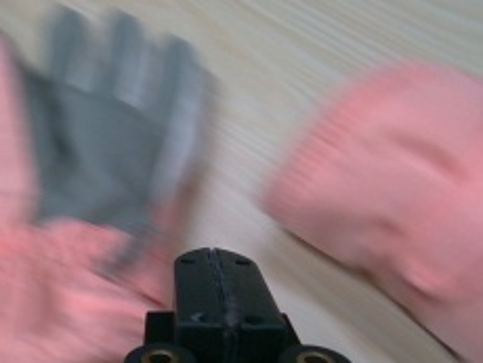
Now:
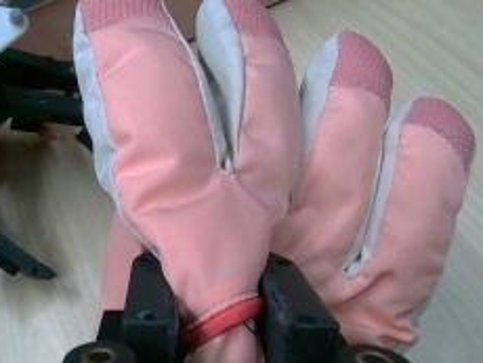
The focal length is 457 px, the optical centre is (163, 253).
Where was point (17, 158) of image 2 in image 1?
out of view
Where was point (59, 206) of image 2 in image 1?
out of view
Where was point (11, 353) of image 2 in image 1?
out of view
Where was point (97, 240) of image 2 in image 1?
out of view
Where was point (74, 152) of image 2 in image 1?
out of view
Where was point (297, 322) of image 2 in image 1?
on the gripper
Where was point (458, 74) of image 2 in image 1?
out of view
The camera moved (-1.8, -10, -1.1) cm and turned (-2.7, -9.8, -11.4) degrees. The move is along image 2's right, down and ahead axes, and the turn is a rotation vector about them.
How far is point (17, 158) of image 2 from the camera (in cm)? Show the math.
Same point in image 1: out of view, so can't triangulate
Estimated depth ≈ 32.2 cm
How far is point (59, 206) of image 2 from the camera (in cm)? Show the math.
Same point in image 1: out of view, so can't triangulate
Estimated depth ≈ 29.2 cm
